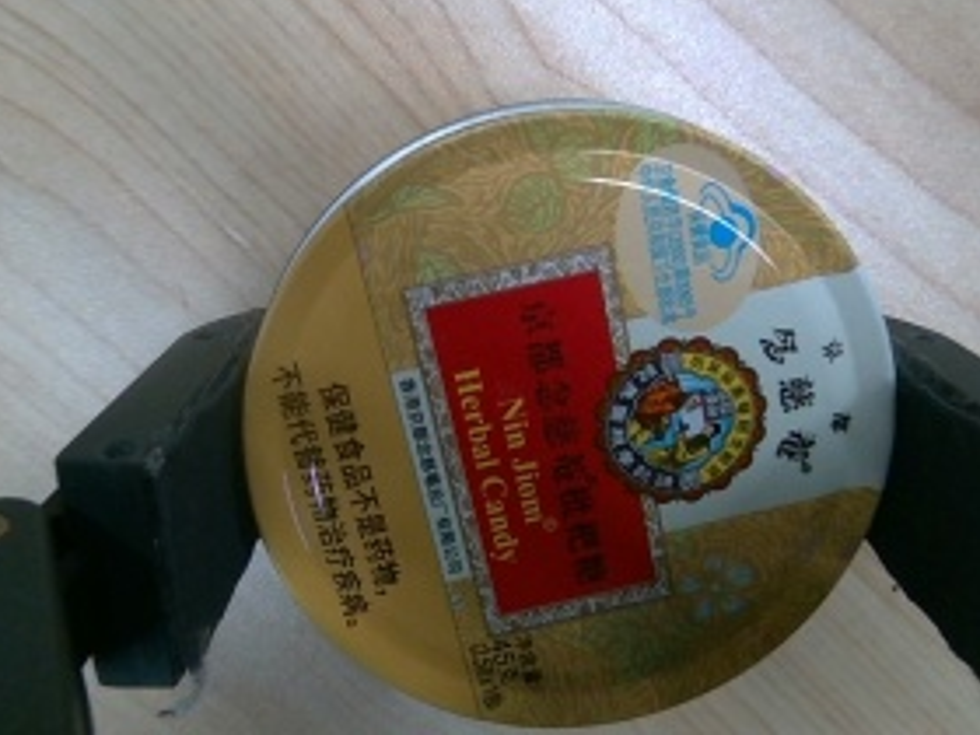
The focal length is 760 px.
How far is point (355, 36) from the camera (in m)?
0.09
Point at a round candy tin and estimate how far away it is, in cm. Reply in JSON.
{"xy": [572, 376], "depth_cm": 6.7}
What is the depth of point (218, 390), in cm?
7.3
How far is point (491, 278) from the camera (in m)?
0.07
